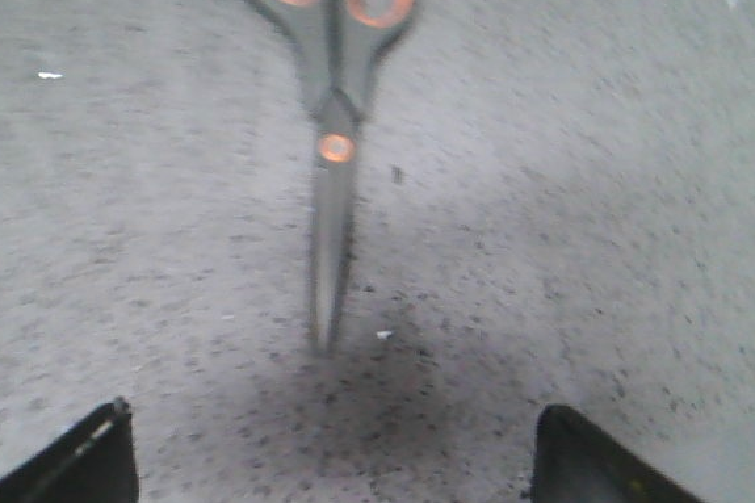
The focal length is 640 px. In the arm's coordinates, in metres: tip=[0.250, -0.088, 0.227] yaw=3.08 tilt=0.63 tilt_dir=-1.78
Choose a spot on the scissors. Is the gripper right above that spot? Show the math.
Scissors: at (340, 41)
Where the gripper would land: (313, 449)
Offset right in the picture ~ 0.013 m
Offset up in the picture ~ 0.158 m
Picture right, in the arm's axes = (cos(yaw), sin(yaw)) = (cos(3.08), sin(3.08)) = (-0.998, 0.062)
Picture up, in the arm's axes = (-sin(yaw), cos(yaw)) = (-0.062, -0.998)
Move = offset right * picture right + offset up * picture up = 0.013 * (-0.998, 0.062) + 0.158 * (-0.062, -0.998) = (-0.023, -0.157) m
Goal = tip + move = (0.250, -0.088) + (-0.023, -0.157) = (0.227, -0.245) m
Distance to move = sqrt((-0.023)**2 + (-0.157)**2) = 0.159 m
Lined up (within 0.02 m)? 0.159 >= 0.02, so no
